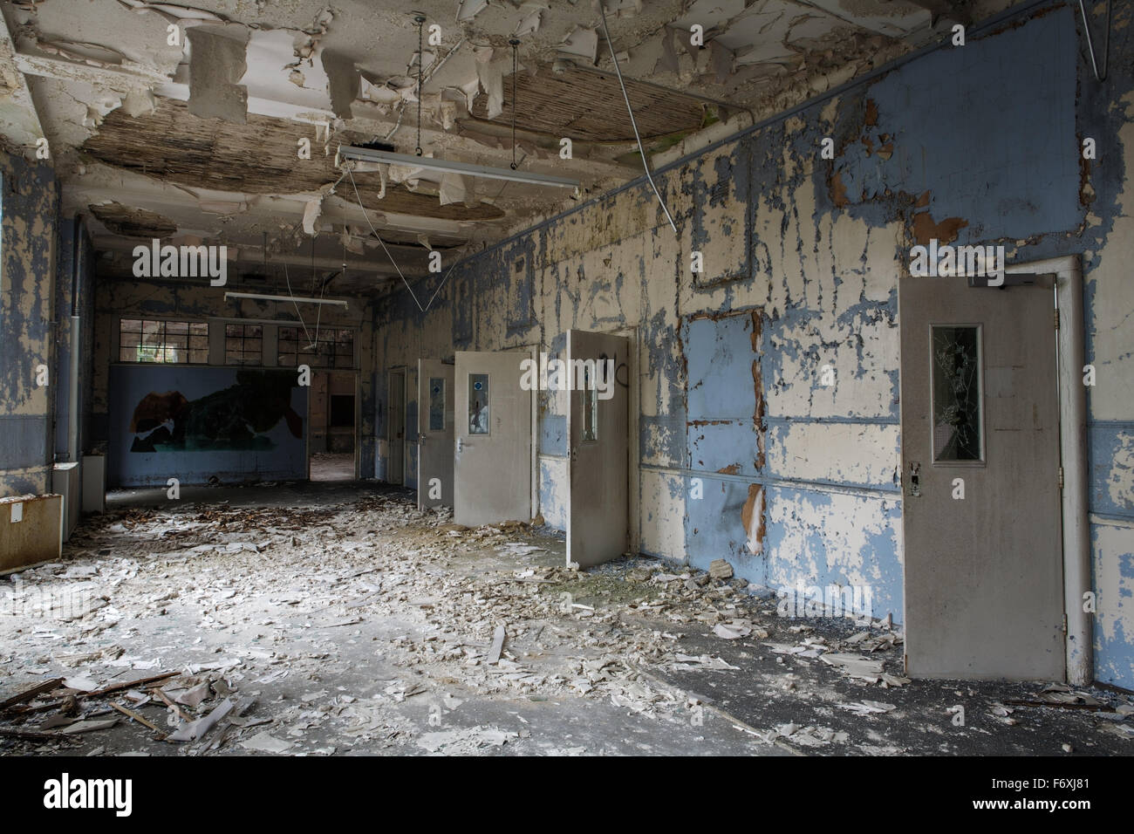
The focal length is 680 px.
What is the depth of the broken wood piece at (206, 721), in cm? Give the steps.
Edge pixels: (169, 742), (235, 701)
Physical span ≈ 30.3 cm
Apparent span = √((235 − 169)² + (742 − 701)²) = 78 px
Depth = focal length × physical span ÷ apparent span = 680 × 30.3 ÷ 78 = 264.2 cm
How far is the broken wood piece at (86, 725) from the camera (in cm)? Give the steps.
Edge pixels: (63, 730), (118, 721)
Physical span ≈ 22.0 cm
Apparent span = √((118 − 63)² + (730 − 721)²) = 56 px
Depth = focal length × physical span ÷ apparent span = 680 × 22.0 ÷ 56 = 267.1 cm
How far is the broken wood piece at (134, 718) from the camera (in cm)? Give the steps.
Edge pixels: (107, 701), (161, 731)
Physical span ≈ 25.3 cm
Apparent span = √((161 − 107)² + (731 − 701)²) = 62 px
Depth = focal length × physical span ÷ apparent span = 680 × 25.3 ÷ 62 = 277.5 cm
